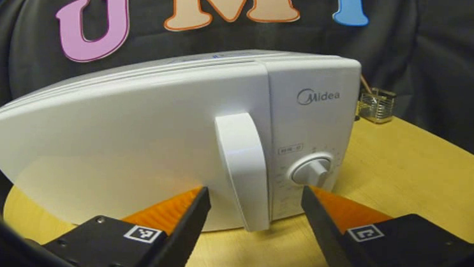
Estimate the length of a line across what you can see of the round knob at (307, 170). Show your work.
Physical size ≈ 2.7 cm
Endpoints: (294, 169), (327, 173)
Size in pixels = √((327 - 294)² + (173 - 169)²) = 33 px
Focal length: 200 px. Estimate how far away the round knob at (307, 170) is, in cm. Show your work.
Depth = focal length × physical size / size in pixels = 200 × 2.7 / 33 = 16.4 cm
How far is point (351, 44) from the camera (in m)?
0.58
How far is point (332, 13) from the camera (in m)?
0.52
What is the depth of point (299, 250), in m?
0.16
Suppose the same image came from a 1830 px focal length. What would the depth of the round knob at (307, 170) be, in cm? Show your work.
Depth = focal length × physical size / size in pixels = 1830 × 2.7 / 33 = 149.7 cm
